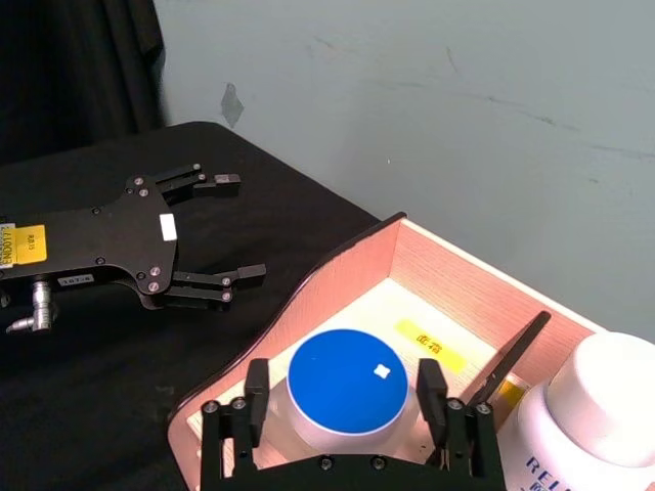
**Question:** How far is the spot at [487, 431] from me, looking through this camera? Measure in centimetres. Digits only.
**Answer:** 12.7

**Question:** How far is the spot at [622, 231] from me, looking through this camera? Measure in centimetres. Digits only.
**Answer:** 32.6

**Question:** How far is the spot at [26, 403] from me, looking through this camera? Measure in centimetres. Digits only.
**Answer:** 29.9

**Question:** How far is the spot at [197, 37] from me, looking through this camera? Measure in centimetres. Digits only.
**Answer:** 67.7

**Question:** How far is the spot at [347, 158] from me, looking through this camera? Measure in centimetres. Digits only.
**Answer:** 52.8

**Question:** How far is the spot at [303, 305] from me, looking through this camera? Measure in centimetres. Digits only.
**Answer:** 24.3

